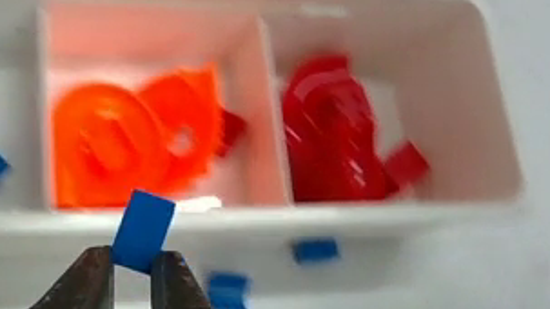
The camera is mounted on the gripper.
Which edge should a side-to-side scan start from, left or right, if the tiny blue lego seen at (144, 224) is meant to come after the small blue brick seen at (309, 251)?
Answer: right
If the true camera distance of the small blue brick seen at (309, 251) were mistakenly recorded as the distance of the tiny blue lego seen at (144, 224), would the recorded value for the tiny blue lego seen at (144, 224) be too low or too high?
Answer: too high
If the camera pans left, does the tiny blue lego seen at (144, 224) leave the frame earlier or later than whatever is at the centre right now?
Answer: later
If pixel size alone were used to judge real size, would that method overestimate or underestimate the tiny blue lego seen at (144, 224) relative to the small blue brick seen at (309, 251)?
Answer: overestimate
